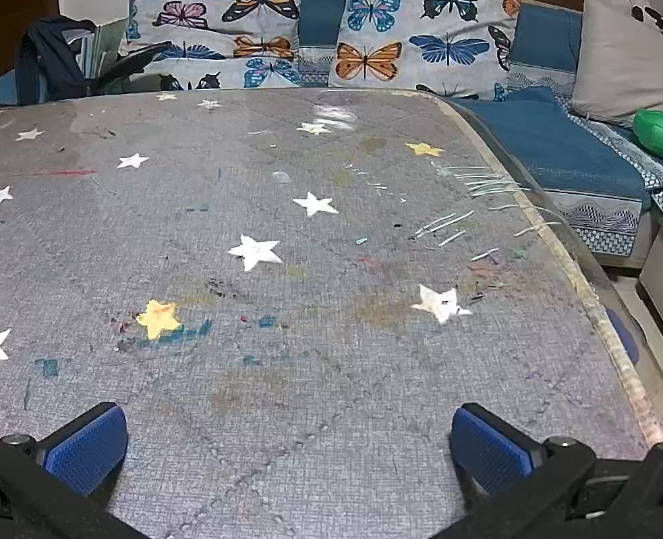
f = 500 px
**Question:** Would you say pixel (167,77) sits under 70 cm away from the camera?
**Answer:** No.

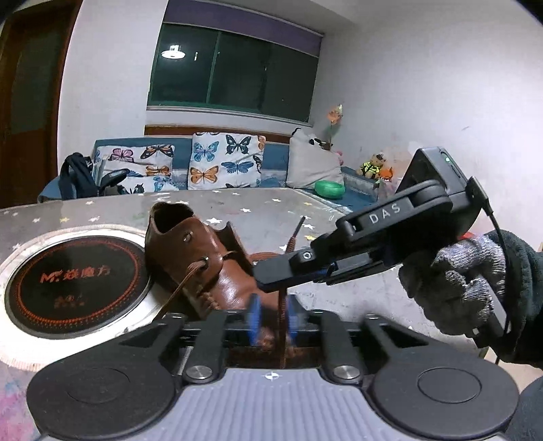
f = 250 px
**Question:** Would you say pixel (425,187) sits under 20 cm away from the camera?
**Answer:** Yes.

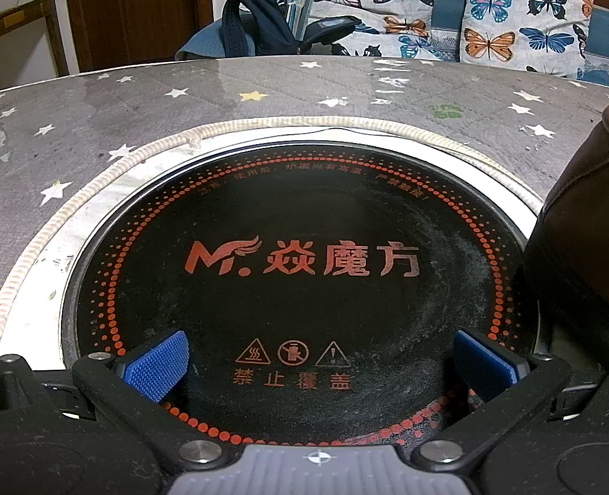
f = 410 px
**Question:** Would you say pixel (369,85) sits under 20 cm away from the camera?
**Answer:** No.

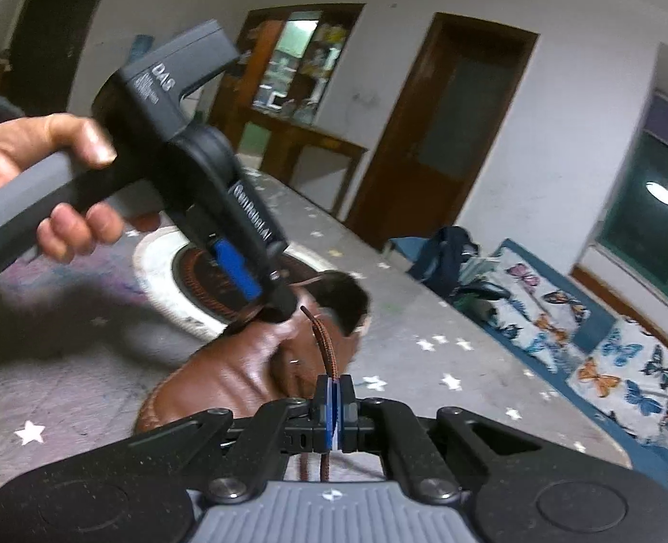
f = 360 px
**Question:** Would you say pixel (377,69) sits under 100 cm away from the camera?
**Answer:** No.

